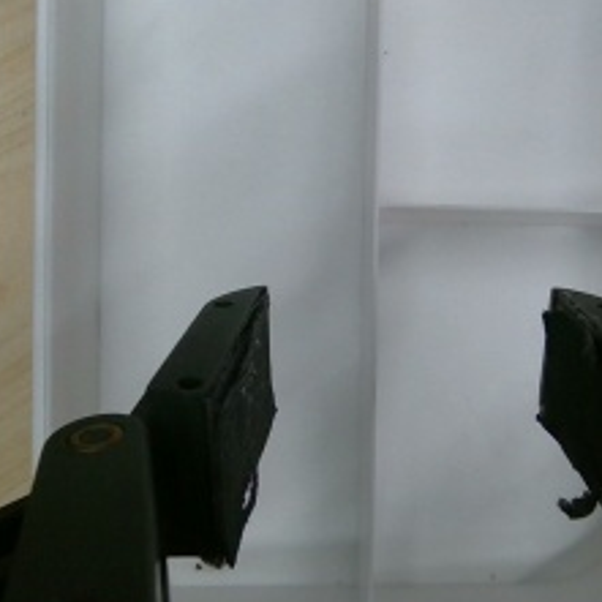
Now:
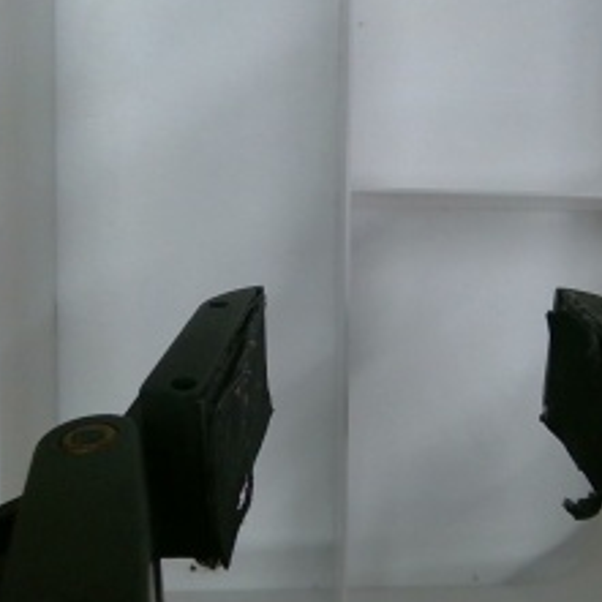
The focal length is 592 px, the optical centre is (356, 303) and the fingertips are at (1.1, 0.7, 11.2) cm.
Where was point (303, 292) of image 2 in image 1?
[330, 298]
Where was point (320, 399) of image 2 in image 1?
[347, 399]
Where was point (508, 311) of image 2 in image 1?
[523, 321]
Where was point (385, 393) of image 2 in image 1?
[409, 395]
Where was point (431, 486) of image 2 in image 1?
[452, 485]
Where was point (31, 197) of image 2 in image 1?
[80, 209]
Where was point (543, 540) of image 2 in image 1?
[558, 540]
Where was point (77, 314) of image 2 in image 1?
[120, 319]
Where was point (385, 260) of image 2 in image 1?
[411, 271]
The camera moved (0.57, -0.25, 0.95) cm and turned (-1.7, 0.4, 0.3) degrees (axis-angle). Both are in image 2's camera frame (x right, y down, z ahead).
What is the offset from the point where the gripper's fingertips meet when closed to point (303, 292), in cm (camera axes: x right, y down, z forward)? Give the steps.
In image 1: (330, 298)
Lens distortion: small
Without the rotation = (330, 298) rotated by (1.7, -0.4, -0.3) degrees = (326, 281)
Shift in x = 326 − 303 = 23 px
Pixels from centre = 326 − 356 = -30 px
Depth = (focal length × move right − pixels from centre × move ahead) ÷ shift = (592 × 0.57 − (-30) × 0.95) ÷ 23 = (337.44 − (-28.5)) ÷ 23 = 365.94 ÷ 23 = 15.9 cm
Right of the camera = (x − centre x) × depth ÷ focal length = (303 − 356) × 15.9 ÷ 592 = -1.4 cm
Down from the camera = (y − centre y) × depth ÷ focal length = (292 − 303) × 15.9 ÷ 592 = -0.3 cm
From the fingertips = (right, down, depth) − fingertips = (-1.4, -0.3, 15.9) − (1.1, 0.7, 11.2) = (-2.5, -1.0, 4.7) cm
Between the fingers? no
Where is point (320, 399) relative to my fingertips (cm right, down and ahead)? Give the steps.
In image 1: (347, 399)
Lens distortion: small
Without the rotation = (347, 399) rotated by (1.7, -0.4, -0.3) degrees = (343, 381)
Shift in x = 343 − 320 = 23 px
Pixels from centre = 343 − 356 = -13 px
Depth = (focal length × move right − pixels from centre × move ahead) ÷ shift = (592 × 0.57 − (-13) × 0.95) ÷ 23 = (337.44 − (-12.35)) ÷ 23 = 349.79 ÷ 23 = 15.2 cm
Right of the camera = (x − centre x) × depth ÷ focal length = (320 − 356) × 15.2 ÷ 592 = -0.9 cm
Down from the camera = (y − centre y) × depth ÷ focal length = (399 − 303) × 15.2 ÷ 592 = 2.5 cm
From the fingertips = (right, down, depth) − fingertips = (-0.9, 2.5, 15.2) − (1.1, 0.7, 11.2) = (-2.0, 1.8, 4.0) cm
Between the fingers? no
